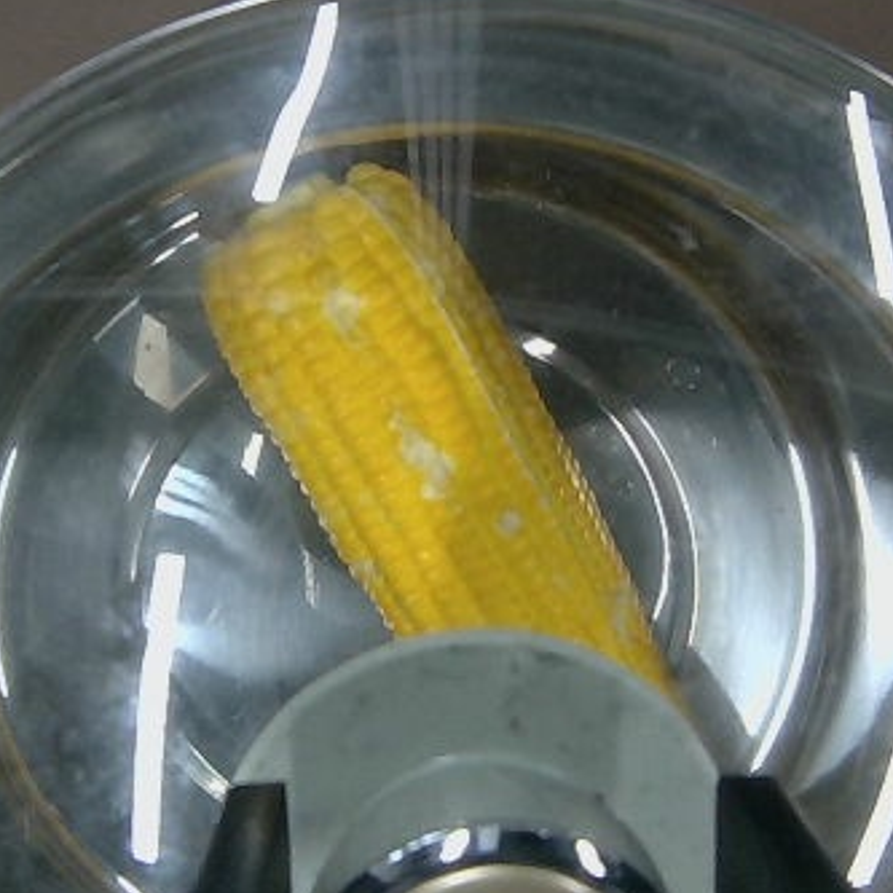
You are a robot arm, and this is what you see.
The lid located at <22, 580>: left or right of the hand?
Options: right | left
left
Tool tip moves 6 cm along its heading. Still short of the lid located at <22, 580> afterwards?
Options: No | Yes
Yes
